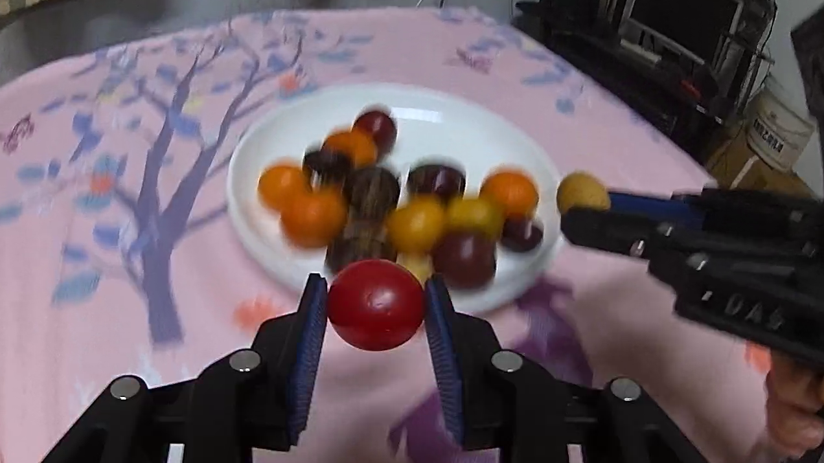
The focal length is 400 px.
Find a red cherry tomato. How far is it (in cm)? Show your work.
Location: (377, 304)
Endpoints: (376, 259), (376, 350)
Size in the image = 350 - 259 = 91 px
Real size ≈ 2.8 cm
Depth = focal length · real size / size in the image = 400 · 2.8 / 91 = 12.3 cm
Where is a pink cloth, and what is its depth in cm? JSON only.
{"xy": [72, 252], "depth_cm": 23.7}
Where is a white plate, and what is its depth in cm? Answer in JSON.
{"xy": [438, 125], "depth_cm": 38.1}
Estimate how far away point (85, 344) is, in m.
0.188
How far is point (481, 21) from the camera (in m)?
0.661
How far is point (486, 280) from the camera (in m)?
0.228
